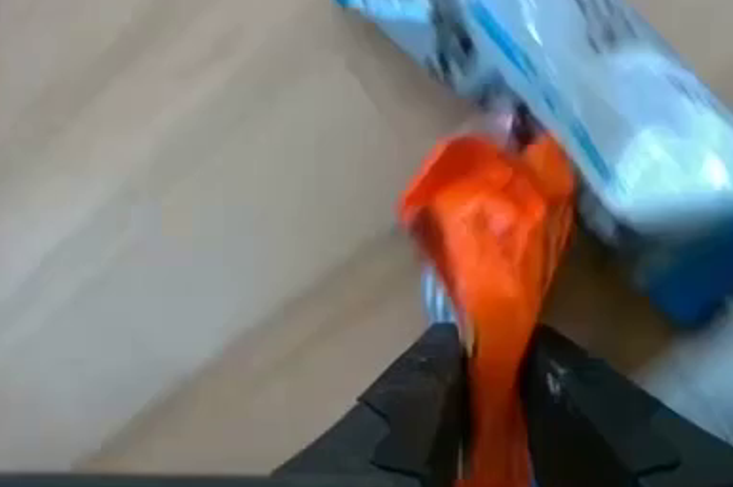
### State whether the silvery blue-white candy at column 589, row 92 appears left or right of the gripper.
right

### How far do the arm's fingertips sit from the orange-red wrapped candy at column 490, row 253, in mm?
23

